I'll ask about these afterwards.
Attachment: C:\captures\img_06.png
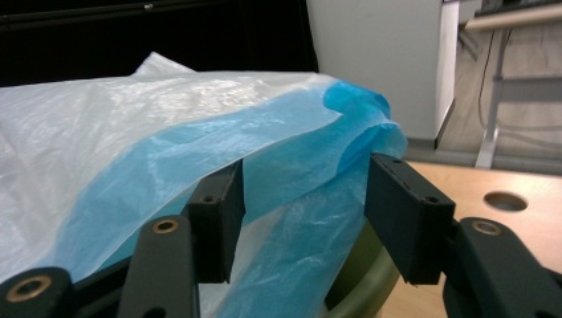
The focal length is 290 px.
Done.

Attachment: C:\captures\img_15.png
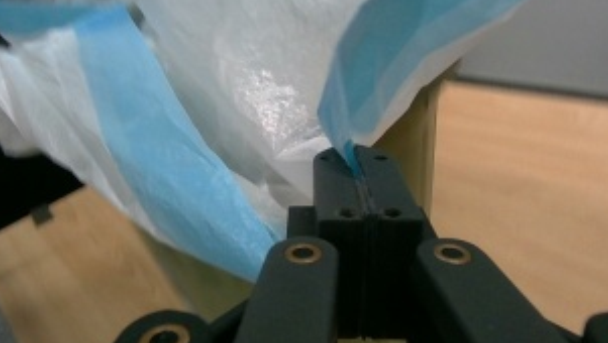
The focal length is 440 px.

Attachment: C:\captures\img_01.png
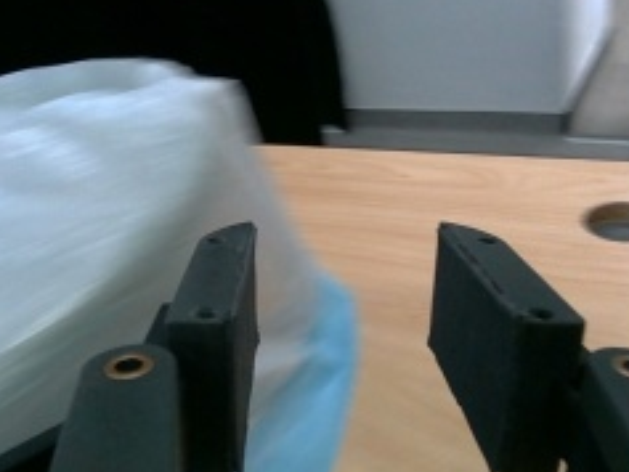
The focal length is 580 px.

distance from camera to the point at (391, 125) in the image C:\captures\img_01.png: 200 cm.
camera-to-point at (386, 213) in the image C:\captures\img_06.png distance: 9 cm.
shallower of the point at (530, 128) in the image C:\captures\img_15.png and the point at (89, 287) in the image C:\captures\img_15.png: The point at (89, 287) in the image C:\captures\img_15.png.
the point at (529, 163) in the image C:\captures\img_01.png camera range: 49 cm.
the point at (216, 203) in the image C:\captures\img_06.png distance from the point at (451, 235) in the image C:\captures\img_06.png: 6 cm.
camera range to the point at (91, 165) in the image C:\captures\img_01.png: 14 cm.
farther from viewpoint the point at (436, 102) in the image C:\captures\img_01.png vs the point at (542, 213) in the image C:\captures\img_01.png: The point at (436, 102) in the image C:\captures\img_01.png.
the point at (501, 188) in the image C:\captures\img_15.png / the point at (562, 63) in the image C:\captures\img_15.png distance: 160 cm.
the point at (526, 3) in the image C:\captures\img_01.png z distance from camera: 164 cm.
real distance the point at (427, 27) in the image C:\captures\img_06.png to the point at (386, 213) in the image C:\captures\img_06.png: 177 cm.
